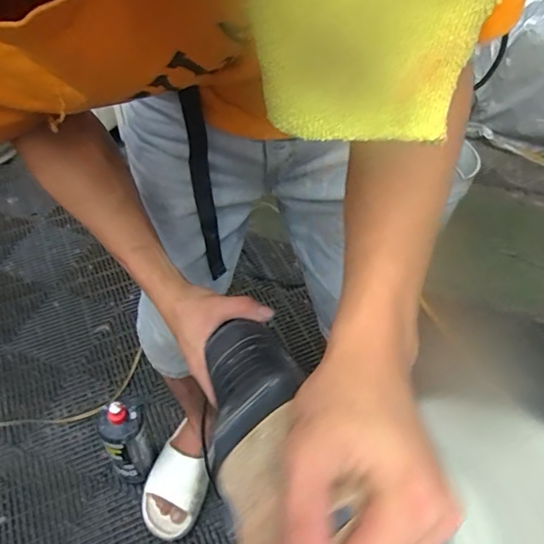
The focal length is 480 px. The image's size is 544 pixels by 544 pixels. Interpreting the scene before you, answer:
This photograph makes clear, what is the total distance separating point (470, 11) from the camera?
0.19 metres

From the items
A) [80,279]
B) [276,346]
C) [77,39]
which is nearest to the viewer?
[77,39]

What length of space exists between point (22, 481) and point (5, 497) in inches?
1.56

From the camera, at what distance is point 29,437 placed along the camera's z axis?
107.6 centimetres

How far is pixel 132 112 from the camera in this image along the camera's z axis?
0.57 metres

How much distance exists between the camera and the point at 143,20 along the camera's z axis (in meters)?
0.26

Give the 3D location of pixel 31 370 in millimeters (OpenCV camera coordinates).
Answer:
(-593, 243, 1186)

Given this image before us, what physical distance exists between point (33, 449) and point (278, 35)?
1.13 meters

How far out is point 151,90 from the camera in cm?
32.4

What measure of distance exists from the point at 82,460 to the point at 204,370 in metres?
0.75

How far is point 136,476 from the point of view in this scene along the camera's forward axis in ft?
3.22

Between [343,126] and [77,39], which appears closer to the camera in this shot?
[343,126]

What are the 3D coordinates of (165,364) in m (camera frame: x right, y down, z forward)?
(-0.158, 0.137, 0.711)

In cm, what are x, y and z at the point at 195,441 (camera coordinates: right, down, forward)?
(-15.3, 34.1, 97.1)

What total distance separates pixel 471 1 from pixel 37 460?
115.7 centimetres

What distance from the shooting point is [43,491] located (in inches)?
39.58

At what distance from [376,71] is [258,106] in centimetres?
35.3

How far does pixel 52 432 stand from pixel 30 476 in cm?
9.6

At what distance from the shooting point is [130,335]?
126.4 cm

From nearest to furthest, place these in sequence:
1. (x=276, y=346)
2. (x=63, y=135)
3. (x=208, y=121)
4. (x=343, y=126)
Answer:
1. (x=343, y=126)
2. (x=276, y=346)
3. (x=63, y=135)
4. (x=208, y=121)

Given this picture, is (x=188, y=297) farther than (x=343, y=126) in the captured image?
Yes

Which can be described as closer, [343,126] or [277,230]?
[343,126]

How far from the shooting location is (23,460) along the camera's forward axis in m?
1.04
